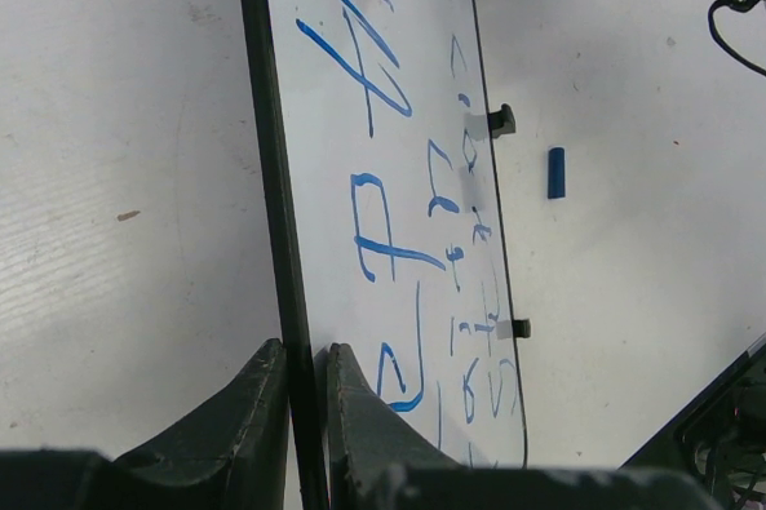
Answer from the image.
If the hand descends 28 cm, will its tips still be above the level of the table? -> No
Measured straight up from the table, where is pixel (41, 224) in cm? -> 0.0
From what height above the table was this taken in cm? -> 32.7
